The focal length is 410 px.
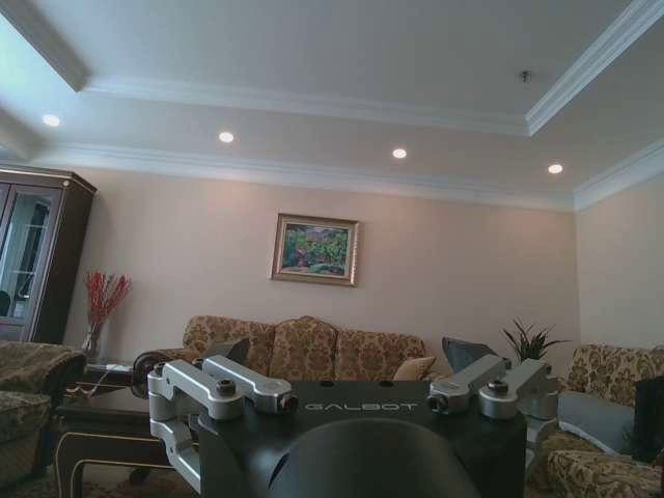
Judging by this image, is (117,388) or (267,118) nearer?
(117,388)

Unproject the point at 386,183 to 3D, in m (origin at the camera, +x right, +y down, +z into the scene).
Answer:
(0.591, -0.687, 4.057)

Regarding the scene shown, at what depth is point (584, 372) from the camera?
2.489 metres

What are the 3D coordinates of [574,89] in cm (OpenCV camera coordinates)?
(160.4, -105.5, 261.0)

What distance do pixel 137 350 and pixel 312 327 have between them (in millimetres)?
1576

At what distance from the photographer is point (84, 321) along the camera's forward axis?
3.644m

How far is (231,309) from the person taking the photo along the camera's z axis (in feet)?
12.234

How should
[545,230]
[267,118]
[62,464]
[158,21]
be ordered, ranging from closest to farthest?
[62,464], [158,21], [267,118], [545,230]

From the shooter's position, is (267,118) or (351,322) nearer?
(267,118)

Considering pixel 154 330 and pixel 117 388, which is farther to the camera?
pixel 154 330

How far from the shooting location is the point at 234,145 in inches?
147.83

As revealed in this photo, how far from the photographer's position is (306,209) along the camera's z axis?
3.970 metres

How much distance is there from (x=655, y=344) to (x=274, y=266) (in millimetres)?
3087

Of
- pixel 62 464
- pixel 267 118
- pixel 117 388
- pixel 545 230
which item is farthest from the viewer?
pixel 545 230

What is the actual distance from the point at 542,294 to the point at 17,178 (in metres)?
4.858

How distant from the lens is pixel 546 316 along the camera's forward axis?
3.830m

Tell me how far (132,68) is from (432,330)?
3.257m

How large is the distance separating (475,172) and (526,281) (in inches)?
45.76

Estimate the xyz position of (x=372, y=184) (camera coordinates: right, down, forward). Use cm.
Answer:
(45.5, -67.5, 404.7)

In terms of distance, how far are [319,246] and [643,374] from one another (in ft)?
8.478

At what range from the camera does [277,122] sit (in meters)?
3.282

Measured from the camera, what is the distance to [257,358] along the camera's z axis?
3301 millimetres

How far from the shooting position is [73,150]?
397.9 centimetres
